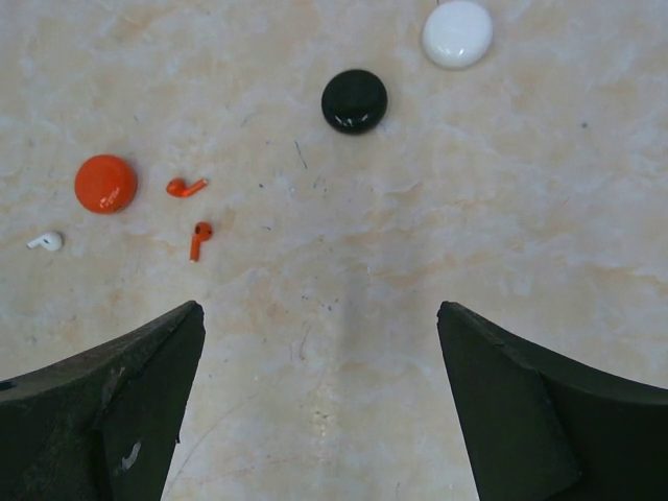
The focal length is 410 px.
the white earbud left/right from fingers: left: 24 cm
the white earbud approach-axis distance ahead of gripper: 15 cm
